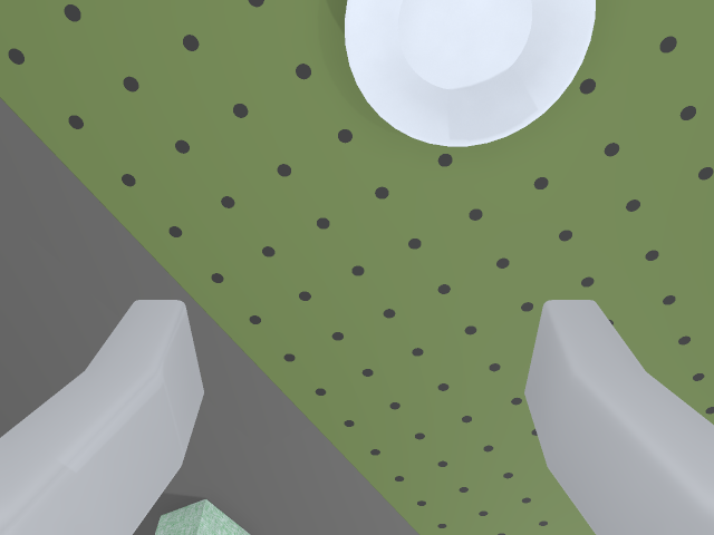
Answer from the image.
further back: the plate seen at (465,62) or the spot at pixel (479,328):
The spot at pixel (479,328).
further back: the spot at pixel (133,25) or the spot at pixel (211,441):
The spot at pixel (211,441).
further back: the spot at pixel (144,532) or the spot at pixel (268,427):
The spot at pixel (144,532).
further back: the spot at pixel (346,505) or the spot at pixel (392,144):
The spot at pixel (346,505).
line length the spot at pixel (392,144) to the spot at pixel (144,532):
214.0 centimetres.
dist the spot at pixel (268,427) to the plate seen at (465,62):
155.7 centimetres.
